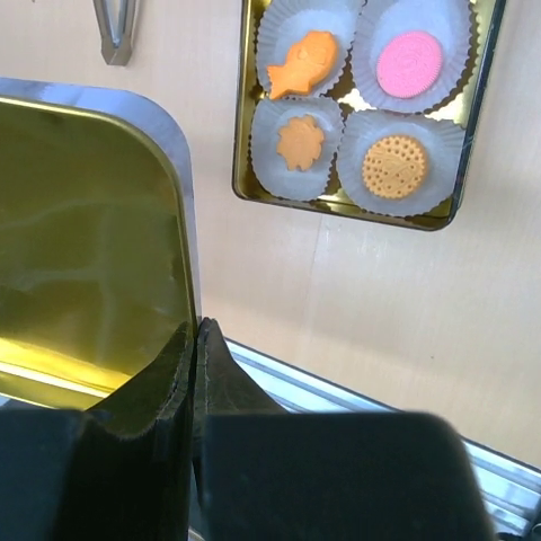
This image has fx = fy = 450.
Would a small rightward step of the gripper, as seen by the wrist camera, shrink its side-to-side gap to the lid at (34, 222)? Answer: no
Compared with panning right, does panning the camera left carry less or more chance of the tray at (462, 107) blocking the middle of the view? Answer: less
